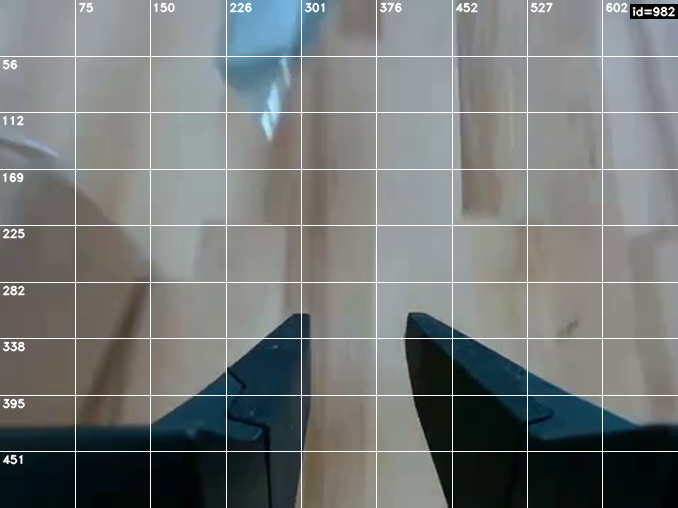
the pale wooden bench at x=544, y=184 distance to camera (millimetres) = 252
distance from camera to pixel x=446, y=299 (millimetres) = 228
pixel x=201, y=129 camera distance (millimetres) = 249
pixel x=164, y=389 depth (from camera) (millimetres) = 206
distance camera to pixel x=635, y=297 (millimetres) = 235
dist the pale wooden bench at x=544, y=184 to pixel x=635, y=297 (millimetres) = 73
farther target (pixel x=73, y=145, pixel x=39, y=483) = pixel x=73, y=145
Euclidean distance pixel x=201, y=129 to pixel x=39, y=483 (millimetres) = 237
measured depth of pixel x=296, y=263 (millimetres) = 229
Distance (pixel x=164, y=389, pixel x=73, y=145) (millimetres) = 140
